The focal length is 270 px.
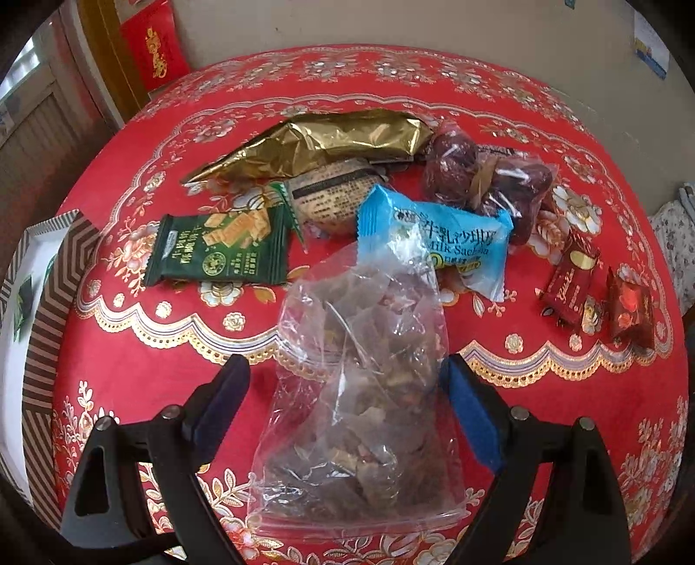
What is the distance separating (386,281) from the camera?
0.348 ft

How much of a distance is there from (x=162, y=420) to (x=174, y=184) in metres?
0.203

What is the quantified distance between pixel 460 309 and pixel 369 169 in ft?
0.308

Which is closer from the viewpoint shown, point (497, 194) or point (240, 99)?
point (497, 194)

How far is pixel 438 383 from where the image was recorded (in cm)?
9.9

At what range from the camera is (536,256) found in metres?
0.143

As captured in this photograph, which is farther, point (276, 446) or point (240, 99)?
point (240, 99)

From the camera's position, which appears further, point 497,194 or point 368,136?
point 368,136

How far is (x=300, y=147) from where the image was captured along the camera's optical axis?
15.5cm

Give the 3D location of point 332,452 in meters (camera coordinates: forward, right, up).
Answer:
(0.080, -0.004, -0.058)

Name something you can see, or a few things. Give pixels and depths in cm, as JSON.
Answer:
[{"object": "beige packet", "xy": [334, 200], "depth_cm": 13.7}, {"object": "green packet", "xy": [221, 252], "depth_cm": 13.9}, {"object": "gold wrapper", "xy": [316, 144], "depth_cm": 15.2}, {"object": "blue milk packet", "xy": [439, 239], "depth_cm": 11.2}]

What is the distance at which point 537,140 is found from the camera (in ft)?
0.677

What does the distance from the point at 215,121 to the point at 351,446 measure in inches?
12.71

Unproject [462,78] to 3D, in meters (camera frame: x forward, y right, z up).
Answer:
(0.279, 0.177, 0.311)

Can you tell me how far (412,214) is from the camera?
115 millimetres

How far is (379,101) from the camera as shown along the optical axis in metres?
0.230

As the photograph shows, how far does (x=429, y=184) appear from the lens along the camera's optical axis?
0.144 meters

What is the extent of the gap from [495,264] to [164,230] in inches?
7.96
